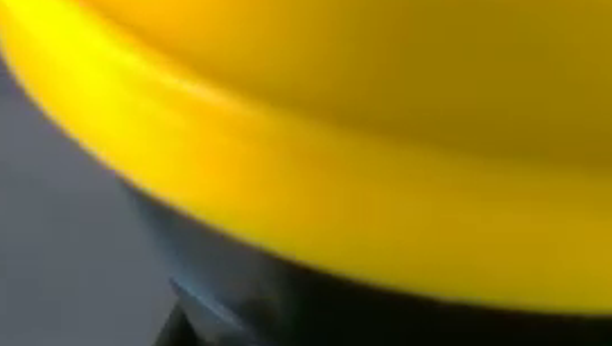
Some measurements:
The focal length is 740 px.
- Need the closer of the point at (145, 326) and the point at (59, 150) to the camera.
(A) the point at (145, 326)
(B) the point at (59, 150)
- A
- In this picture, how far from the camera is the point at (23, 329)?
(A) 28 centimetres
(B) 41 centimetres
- A
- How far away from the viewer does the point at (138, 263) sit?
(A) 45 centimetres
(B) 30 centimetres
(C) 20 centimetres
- B
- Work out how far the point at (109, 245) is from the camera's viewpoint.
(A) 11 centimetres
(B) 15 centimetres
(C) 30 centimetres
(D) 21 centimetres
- C
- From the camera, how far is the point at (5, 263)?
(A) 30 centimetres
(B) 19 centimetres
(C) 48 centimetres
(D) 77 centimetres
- A
